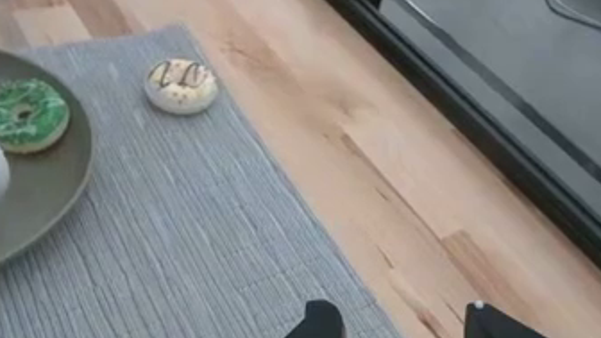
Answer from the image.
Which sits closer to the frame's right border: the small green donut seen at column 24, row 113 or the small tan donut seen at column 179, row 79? the small tan donut
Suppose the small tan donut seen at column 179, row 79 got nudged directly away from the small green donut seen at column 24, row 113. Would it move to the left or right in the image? right
